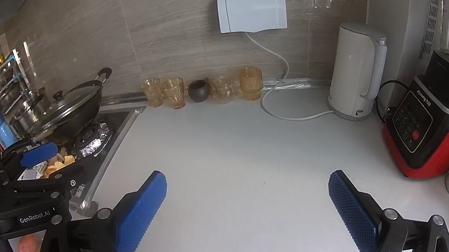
Which way the dark bowl at x=198, y=89 moves to reach the white kettle, left or right in the image: right.
Considering only the image's vertical axis, the way the white kettle lies from the dark bowl at x=198, y=89 is up.
toward the white kettle, the camera-relative depth direction for the dark bowl at x=198, y=89: closer
